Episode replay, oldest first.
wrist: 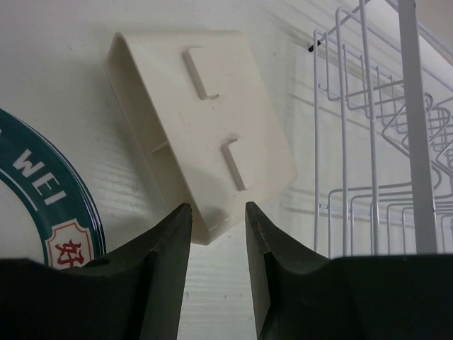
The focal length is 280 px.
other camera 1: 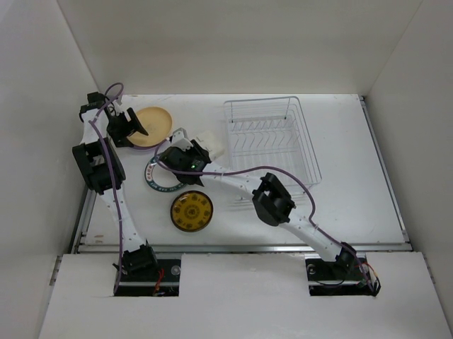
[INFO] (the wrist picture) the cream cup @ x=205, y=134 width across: 0.098m.
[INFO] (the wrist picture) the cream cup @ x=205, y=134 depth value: 0.161m.
